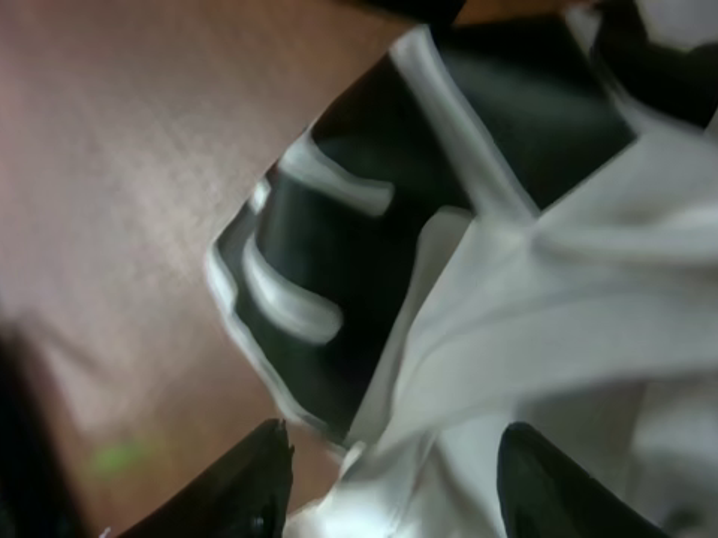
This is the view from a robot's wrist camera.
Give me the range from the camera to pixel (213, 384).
Approximately 21.7 cm.
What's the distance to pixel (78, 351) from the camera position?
Approximately 25.9 cm.
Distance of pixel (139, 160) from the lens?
Approximately 24.1 cm.
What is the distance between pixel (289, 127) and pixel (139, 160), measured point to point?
Approximately 8.7 cm.
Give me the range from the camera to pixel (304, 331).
Approximately 10.5 cm.
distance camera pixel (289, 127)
Approximately 20.1 cm.
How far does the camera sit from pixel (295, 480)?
Approximately 19.5 cm.
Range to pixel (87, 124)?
Approximately 26.0 cm.
